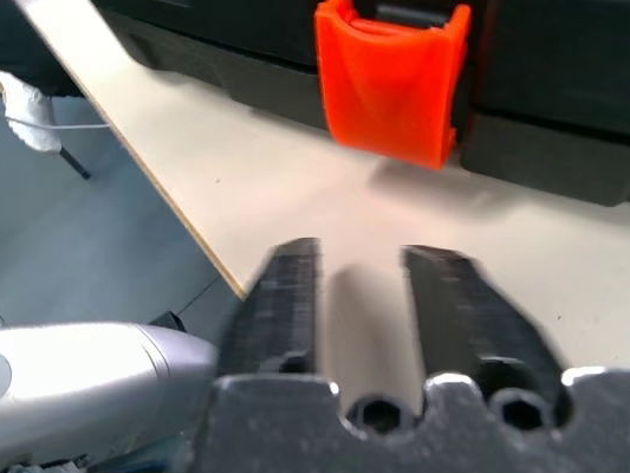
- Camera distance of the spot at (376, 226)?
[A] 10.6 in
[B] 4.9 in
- B
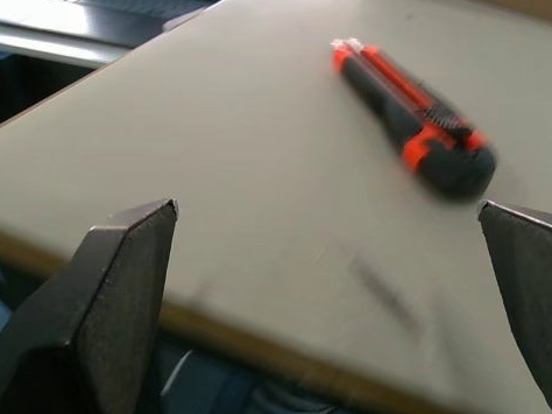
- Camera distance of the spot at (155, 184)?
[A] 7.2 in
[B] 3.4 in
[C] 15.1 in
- A
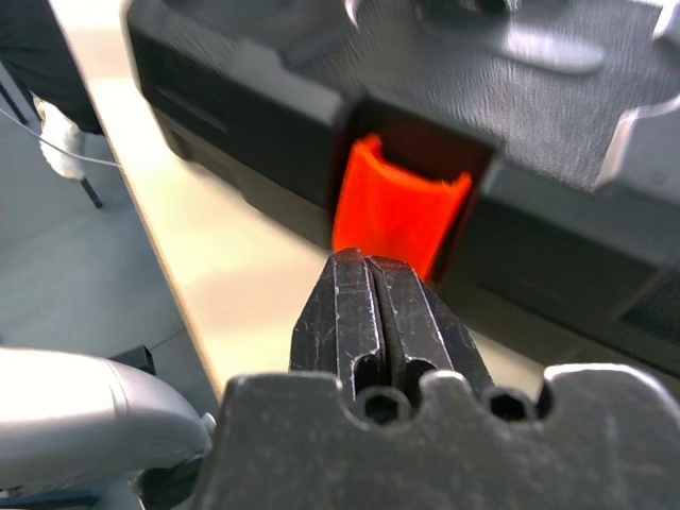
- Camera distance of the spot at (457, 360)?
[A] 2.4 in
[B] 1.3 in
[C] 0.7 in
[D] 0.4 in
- A
